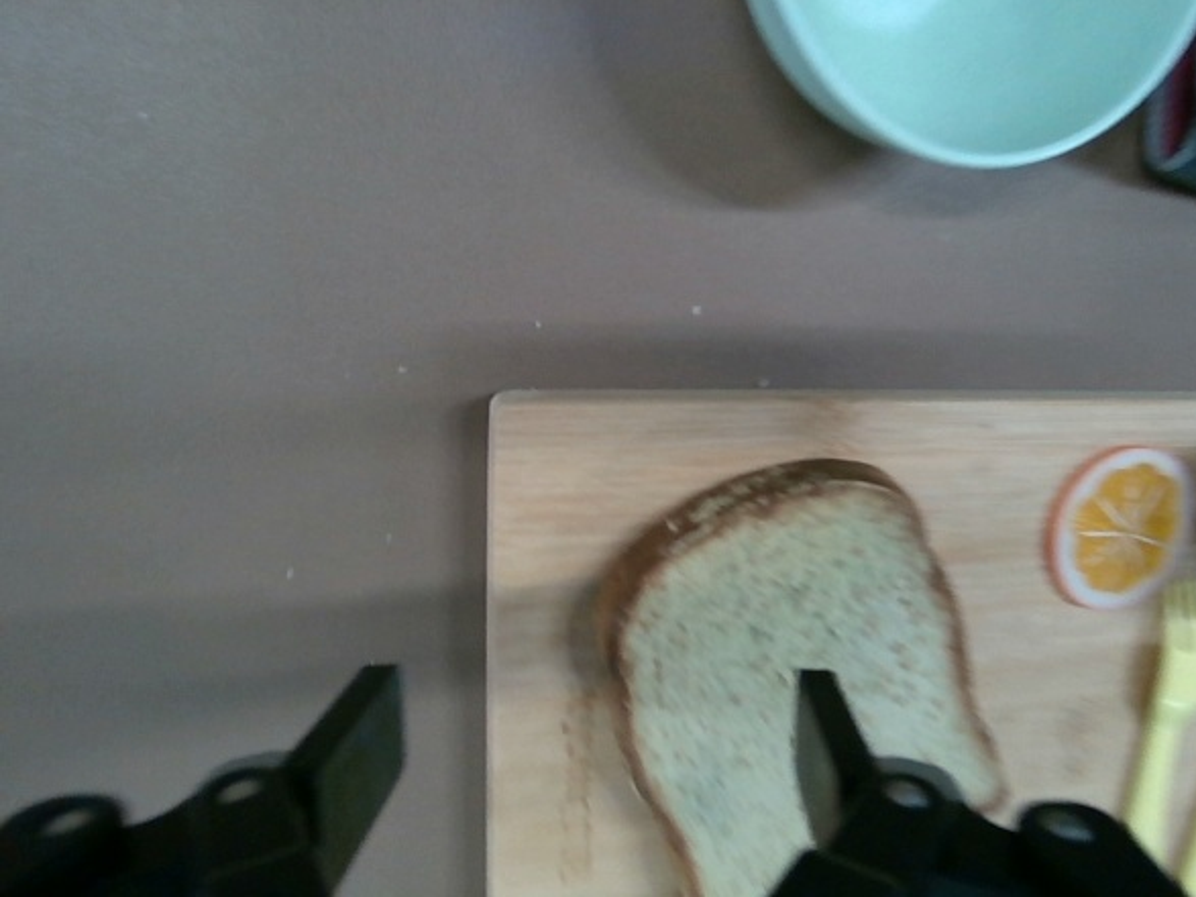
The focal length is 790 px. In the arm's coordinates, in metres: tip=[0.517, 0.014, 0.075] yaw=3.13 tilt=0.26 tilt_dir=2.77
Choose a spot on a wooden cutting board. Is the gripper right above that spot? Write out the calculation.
Wooden cutting board: at (551, 590)
Where the gripper would land: (561, 574)
Offset right in the picture ~ -0.004 m
Offset up in the picture ~ -0.005 m
Picture right, in the arm's axes = (cos(yaw), sin(yaw)) = (cos(3.13), sin(3.13)) = (-1.000, 0.012)
Picture up, in the arm's axes = (-sin(yaw), cos(yaw)) = (-0.012, -1.000)
Move = offset right * picture right + offset up * picture up = -0.004 * (-1.000, 0.012) + (-0.005) * (-0.012, -1.000) = (0.004, 0.005) m
New position = tip + move = (0.517, 0.014) + (0.004, 0.005) = (0.521, 0.019) m
Distance to move = sqrt(0.004**2 + 0.005**2) = 0.006 m
Lined up (within 0.02 m)? 0.006 < 0.02, so yes
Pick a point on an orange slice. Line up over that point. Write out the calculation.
Orange slice: at (1119, 529)
Where the gripper would land: (561, 574)
Offset right in the picture ~ 0.189 m
Offset up in the picture ~ -0.004 m
Picture right, in the arm's axes = (cos(yaw), sin(yaw)) = (cos(3.13), sin(3.13)) = (-1.000, 0.012)
Picture up, in the arm's axes = (-sin(yaw), cos(yaw)) = (-0.012, -1.000)
Move = offset right * picture right + offset up * picture up = 0.189 * (-1.000, 0.012) + (-0.004) * (-0.012, -1.000) = (-0.189, 0.006) m
New position = tip + move = (0.517, 0.014) + (-0.189, 0.006) = (0.328, 0.020) m
Distance to move = sqrt((-0.189)**2 + 0.006**2) = 0.189 m
Lined up before the move (within 0.02 m)? 0.189 >= 0.02, so no
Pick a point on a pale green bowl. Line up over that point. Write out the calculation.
Pale green bowl: at (976, 21)
Where the gripper would land: (561, 574)
Offset right in the picture ~ 0.119 m
Offset up in the picture ~ 0.153 m
Picture right, in the arm's axes = (cos(yaw), sin(yaw)) = (cos(3.13), sin(3.13)) = (-1.000, 0.012)
Picture up, in the arm's axes = (-sin(yaw), cos(yaw)) = (-0.012, -1.000)
Move = offset right * picture right + offset up * picture up = 0.119 * (-1.000, 0.012) + 0.153 * (-0.012, -1.000) = (-0.121, -0.152) m
New position = tip + move = (0.517, 0.014) + (-0.121, -0.152) = (0.396, -0.138) m
Distance to move = sqrt((-0.121)**2 + (-0.152)**2) = 0.194 m
Lined up before the move (within 0.02 m)? 0.194 >= 0.02, so no
